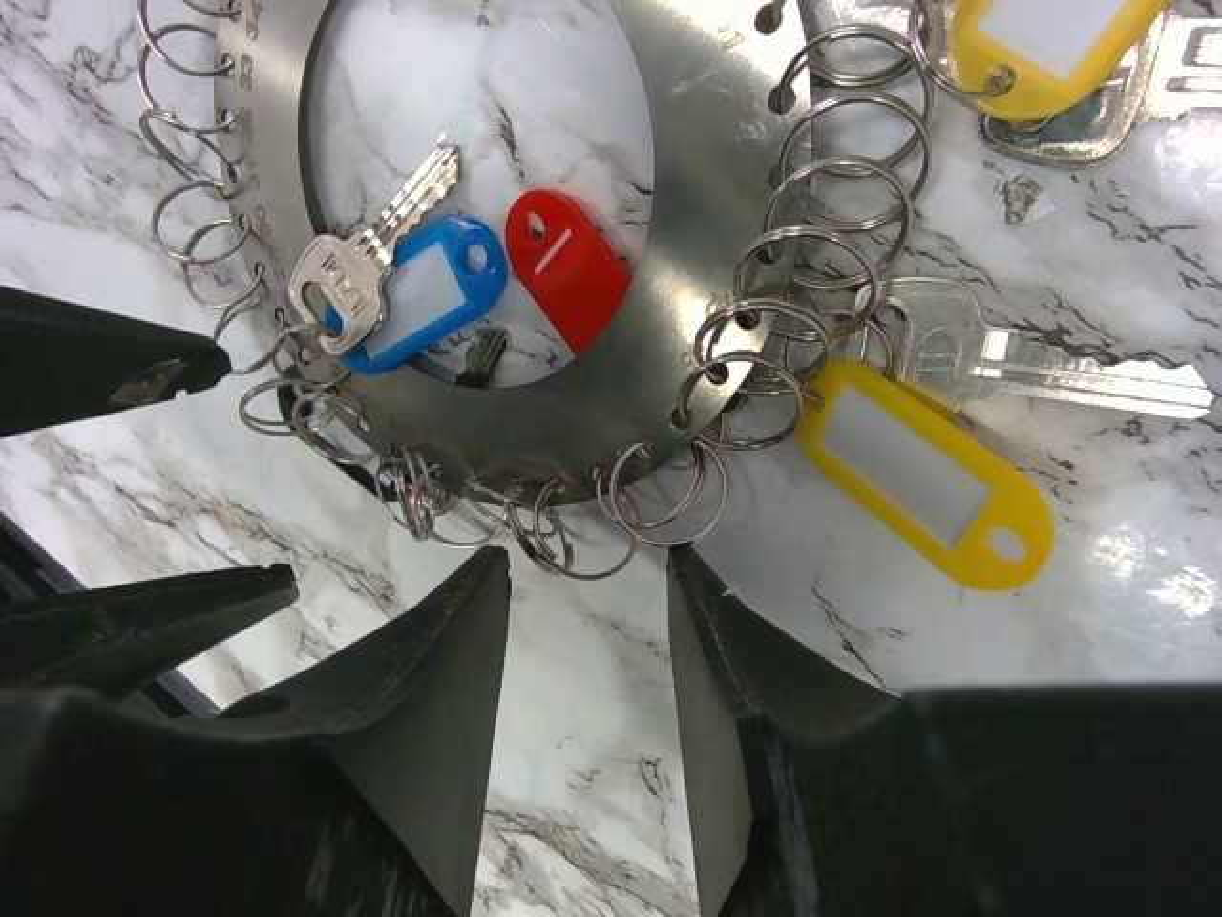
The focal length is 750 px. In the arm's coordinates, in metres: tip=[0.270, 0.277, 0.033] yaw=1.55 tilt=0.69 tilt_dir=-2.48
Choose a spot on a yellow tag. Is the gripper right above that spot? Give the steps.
Yellow tag: pixel (965, 507)
Going straight down, the gripper lands at: (621, 530)
Gap right in the image ≈ 0.066 m
Gap up in the image ≈ 0.022 m
Image right, in the arm's axes = (cos(yaw), sin(yaw)) = (cos(1.55), sin(1.55)) = (0.021, 1.000)
Image up, in the arm's axes = (-sin(yaw), cos(yaw)) = (-1.000, 0.021)
Move = gap right × image right + gap up × image up = 0.066 × (0.021, 1.000) + 0.022 × (-1.000, 0.021) = (-0.021, 0.066) m
Target = tip + move = (0.270, 0.277) + (-0.021, 0.066) = (0.249, 0.343) m
Distance to move = √((-0.021)² + 0.066²) = 0.069 m
Lined up (within 0.02 m)? 0.069 ≥ 0.02, so no
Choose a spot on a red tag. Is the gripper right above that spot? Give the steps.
Red tag: pixel (575, 276)
Going straight down, the gripper lands at: (621, 530)
Gap right in the image ≈ -0.008 m
Gap up in the image ≈ 0.054 m
Image right, in the arm's axes = (cos(yaw), sin(yaw)) = (cos(1.55), sin(1.55)) = (0.021, 1.000)
Image up, in the arm's axes = (-sin(yaw), cos(yaw)) = (-1.000, 0.021)
Move = gap right × image right + gap up × image up = -0.008 × (0.021, 1.000) + 0.054 × (-1.000, 0.021) = (-0.054, -0.007) m
Target = tip + move = (0.270, 0.277) + (-0.054, -0.007) = (0.216, 0.270) m
Distance to move = √((-0.054)² + (-0.007)²) = 0.054 m
Lined up (within 0.02 m)? 0.054 ≥ 0.02, so no
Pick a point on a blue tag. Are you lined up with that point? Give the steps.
Blue tag: pixel (451, 268)
Going straight down, the gripper lands at: (621, 530)
Gap right in the image ≈ -0.038 m
Gap up in the image ≈ 0.054 m
Image right, in the arm's axes = (cos(yaw), sin(yaw)) = (cos(1.55), sin(1.55)) = (0.021, 1.000)
Image up, in the arm's axes = (-sin(yaw), cos(yaw)) = (-1.000, 0.021)
Move = gap right × image right + gap up × image up = -0.038 × (0.021, 1.000) + 0.054 × (-1.000, 0.021) = (-0.055, -0.037) m
Target = tip + move = (0.270, 0.277) + (-0.055, -0.037) = (0.215, 0.240) m
Distance to move = √((-0.055)² + (-0.037)²) = 0.066 m
Lined up (within 0.02 m)? 0.066 ≥ 0.02, so no
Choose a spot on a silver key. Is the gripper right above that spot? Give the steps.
Silver key: pixel (350, 268)
Going straight down, the gripper lands at: (621, 530)
Gap right in the image ≈ -0.064 m
Gap up in the image ≈ 0.054 m
Image right, in the arm's axes = (cos(yaw), sin(yaw)) = (cos(1.55), sin(1.55)) = (0.021, 1.000)
Image up, in the arm's axes = (-sin(yaw), cos(yaw)) = (-1.000, 0.021)
Move = gap right × image right + gap up × image up = -0.064 × (0.021, 1.000) + 0.054 × (-1.000, 0.021) = (-0.055, -0.063) m
Target = tip + move = (0.270, 0.277) + (-0.055, -0.063) = (0.215, 0.214) m
Distance to move = √((-0.055)² + (-0.063)²) = 0.084 m
Lined up (within 0.02 m)? 0.084 ≥ 0.02, so no
